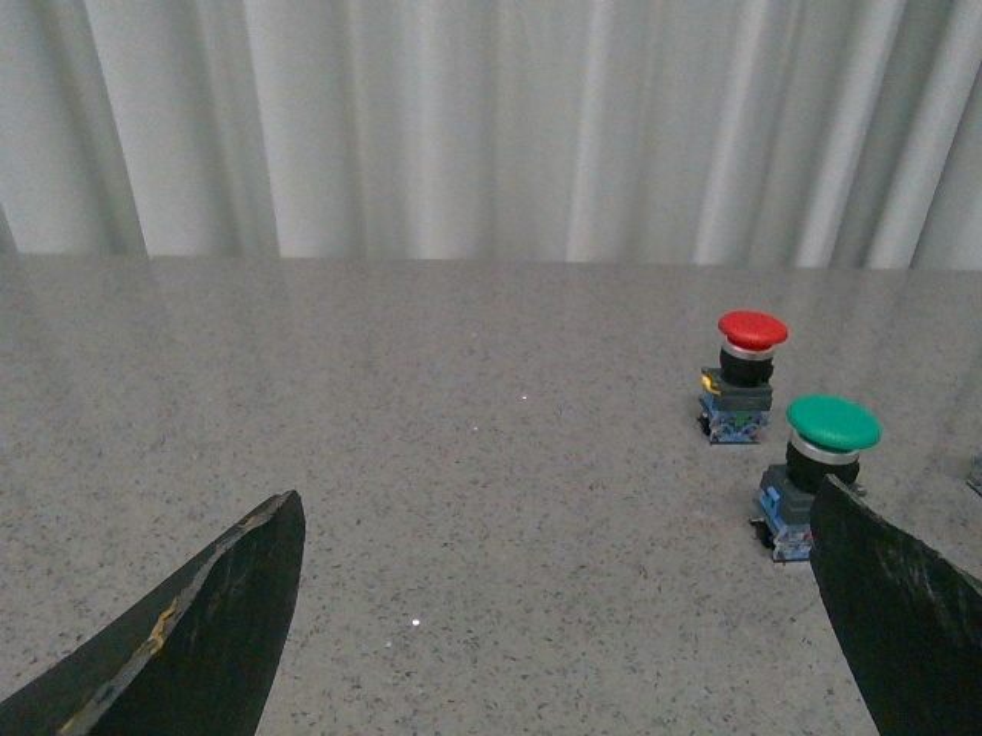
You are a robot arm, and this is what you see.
the green button at pixel (x=833, y=422) or the red button at pixel (x=752, y=330) in front: The green button.
width of the red button at pixel (x=752, y=330) in scene: 3.6 cm.
